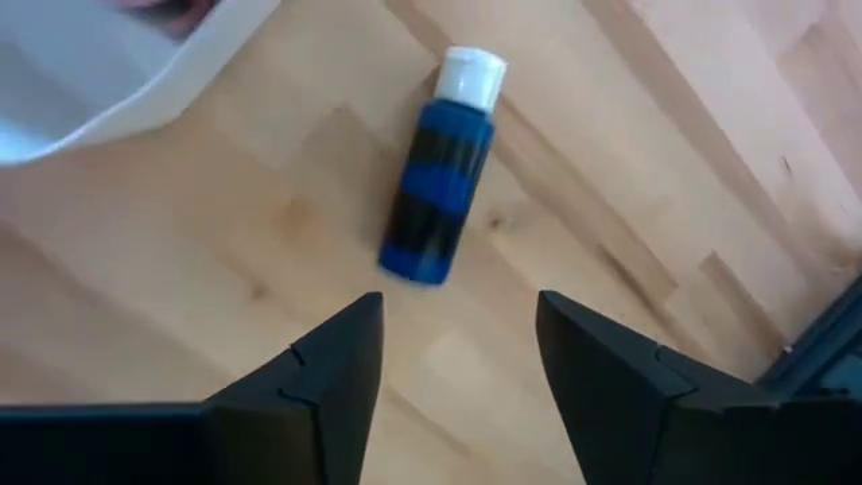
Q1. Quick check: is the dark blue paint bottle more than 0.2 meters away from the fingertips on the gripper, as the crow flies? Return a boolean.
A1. False

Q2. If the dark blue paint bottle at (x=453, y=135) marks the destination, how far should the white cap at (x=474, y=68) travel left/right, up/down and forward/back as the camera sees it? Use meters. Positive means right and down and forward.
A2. [-0.009, 0.027, 0.001]

